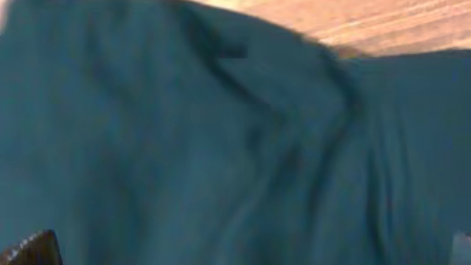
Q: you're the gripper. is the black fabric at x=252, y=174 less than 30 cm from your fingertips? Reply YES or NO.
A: YES.
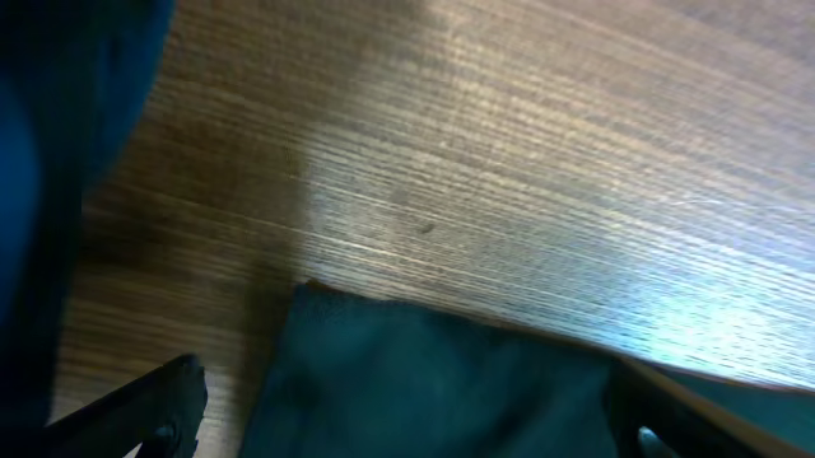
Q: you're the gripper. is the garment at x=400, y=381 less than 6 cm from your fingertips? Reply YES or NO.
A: YES.
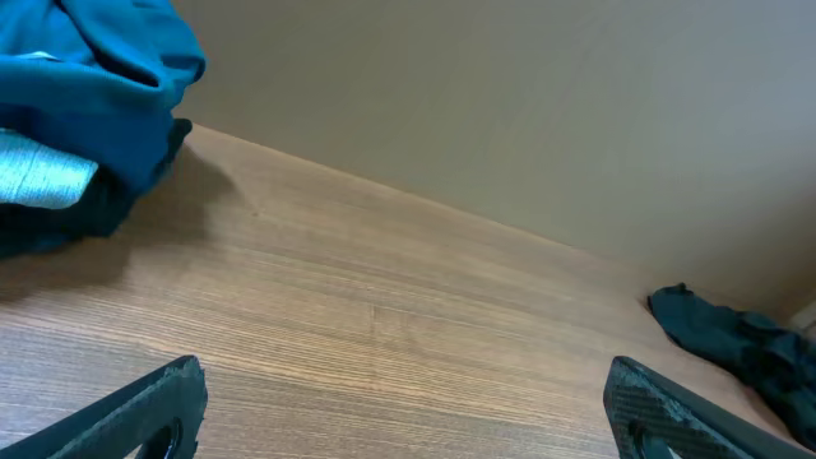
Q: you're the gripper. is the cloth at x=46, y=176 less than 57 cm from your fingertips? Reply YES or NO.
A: YES.
